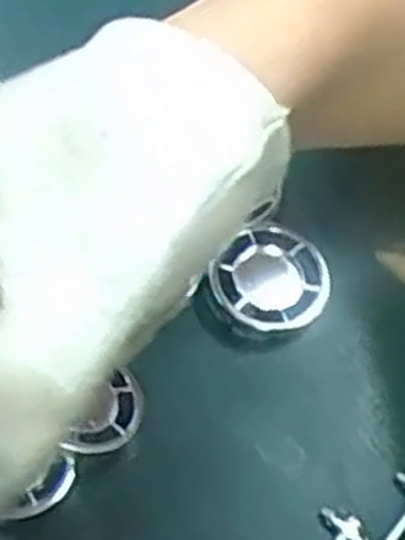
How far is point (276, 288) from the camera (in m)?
0.330
